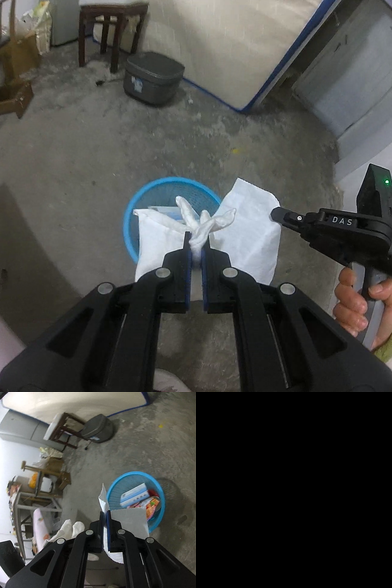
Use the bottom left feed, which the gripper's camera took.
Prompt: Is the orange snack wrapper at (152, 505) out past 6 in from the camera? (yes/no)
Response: yes

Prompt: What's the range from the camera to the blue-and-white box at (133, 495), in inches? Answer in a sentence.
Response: The z-distance from the camera to the blue-and-white box at (133, 495) is 14.6 in.

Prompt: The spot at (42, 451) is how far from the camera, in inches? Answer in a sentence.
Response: From the viewpoint of this photo, the spot at (42, 451) is 58.2 in away.

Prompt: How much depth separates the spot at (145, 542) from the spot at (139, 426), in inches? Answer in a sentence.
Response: Along the optical axis, the spot at (139, 426) is offset behind the spot at (145, 542) by 19.2 in.

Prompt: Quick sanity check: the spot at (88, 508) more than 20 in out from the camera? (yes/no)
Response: yes

